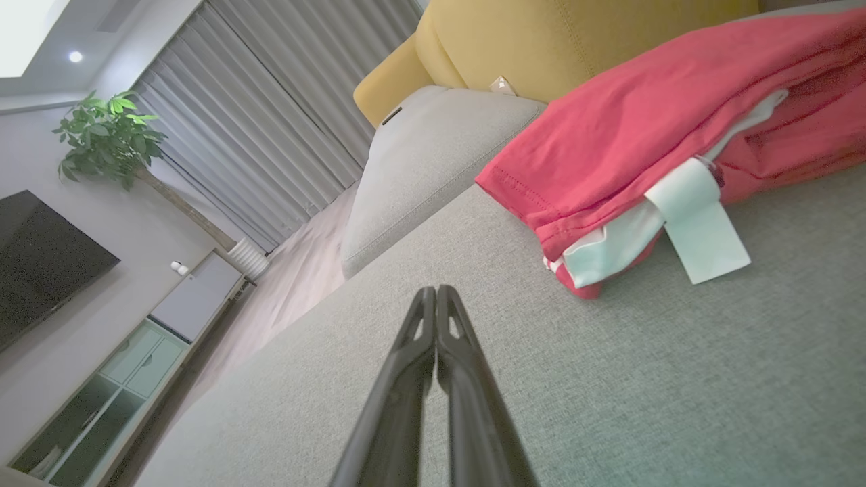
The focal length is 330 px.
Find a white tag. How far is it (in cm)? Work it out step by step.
Pixel: (684, 195)
Opposite edges: (671, 171), (726, 272)
Apparent size = √((726 - 671)² + (272 - 171)²) = 115 px
Physical size ≈ 5.4 cm
Distance from the camera = focal length · physical size / apparent size = 330 · 5.4 / 115 = 15.5 cm
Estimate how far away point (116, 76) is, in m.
3.080
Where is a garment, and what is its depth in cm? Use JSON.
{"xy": [653, 112], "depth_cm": 17.1}
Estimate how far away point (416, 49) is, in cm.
243.0
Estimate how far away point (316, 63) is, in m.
3.248
